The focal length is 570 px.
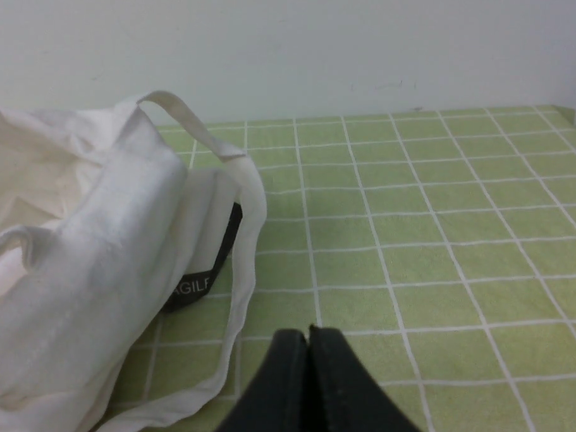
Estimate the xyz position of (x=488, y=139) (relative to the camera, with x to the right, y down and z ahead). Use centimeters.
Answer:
(19.8, -7.6, 57.3)

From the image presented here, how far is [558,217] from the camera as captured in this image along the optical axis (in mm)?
464

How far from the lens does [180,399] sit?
31.4cm

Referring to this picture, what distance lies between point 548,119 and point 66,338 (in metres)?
0.543

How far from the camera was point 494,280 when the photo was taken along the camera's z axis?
40.0 centimetres

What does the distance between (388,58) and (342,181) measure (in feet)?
0.541

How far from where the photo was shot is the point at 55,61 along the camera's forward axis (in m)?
0.556

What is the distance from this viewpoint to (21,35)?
0.536m

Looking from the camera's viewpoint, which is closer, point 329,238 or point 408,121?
point 329,238

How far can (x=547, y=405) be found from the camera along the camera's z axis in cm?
31.4

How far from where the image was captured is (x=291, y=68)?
23.10 inches

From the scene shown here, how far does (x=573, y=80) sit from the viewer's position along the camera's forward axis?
622 millimetres

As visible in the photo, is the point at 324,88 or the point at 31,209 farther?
the point at 324,88

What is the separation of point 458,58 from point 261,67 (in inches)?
8.03

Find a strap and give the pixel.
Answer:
[248,217]

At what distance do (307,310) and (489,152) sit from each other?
282 mm

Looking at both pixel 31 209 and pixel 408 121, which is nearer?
pixel 31 209

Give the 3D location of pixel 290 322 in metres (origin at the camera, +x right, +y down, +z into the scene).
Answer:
(0.002, 0.068, 0.364)
